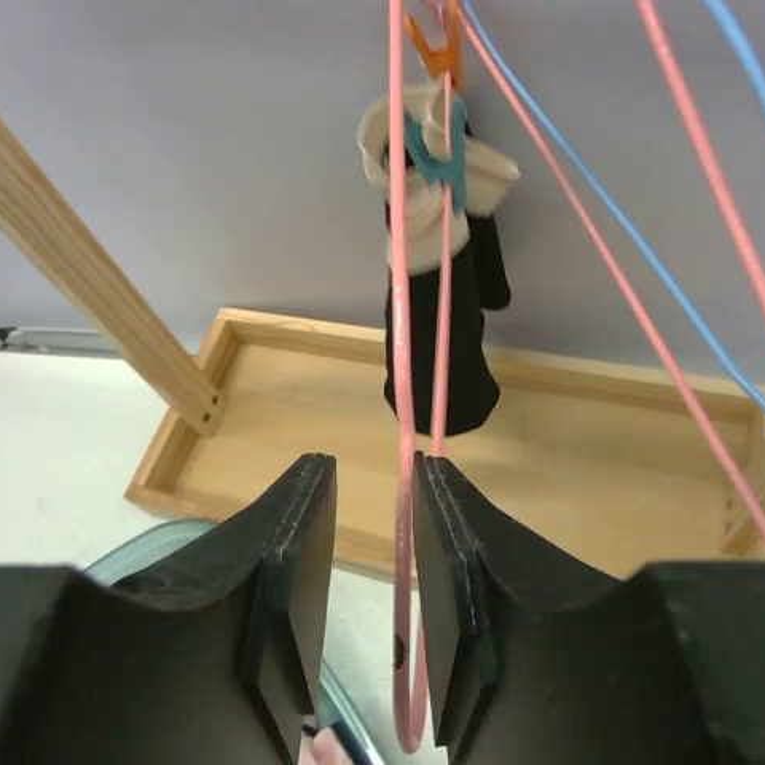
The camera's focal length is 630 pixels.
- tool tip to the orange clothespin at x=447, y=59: 32.6 cm
